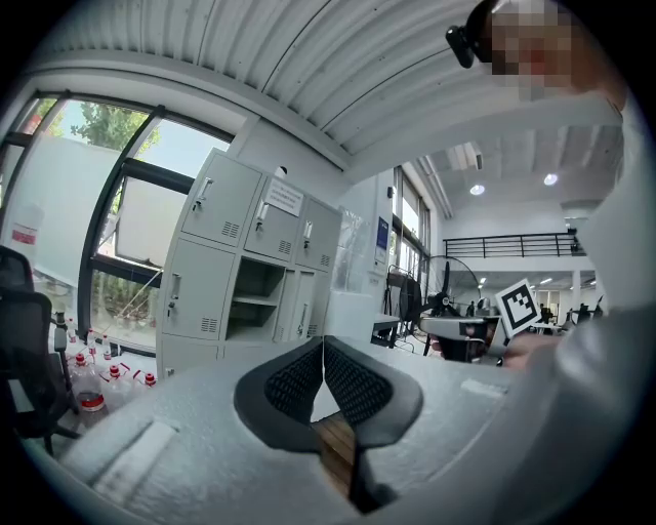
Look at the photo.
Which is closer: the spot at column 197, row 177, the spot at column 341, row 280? spot at column 197, row 177
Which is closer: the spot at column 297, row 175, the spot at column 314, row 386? spot at column 314, row 386
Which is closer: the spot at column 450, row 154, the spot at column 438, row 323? spot at column 438, row 323
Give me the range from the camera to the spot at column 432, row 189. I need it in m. 4.70
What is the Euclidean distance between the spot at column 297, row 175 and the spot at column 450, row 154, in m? 5.04
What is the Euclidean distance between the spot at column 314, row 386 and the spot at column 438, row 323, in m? 0.22
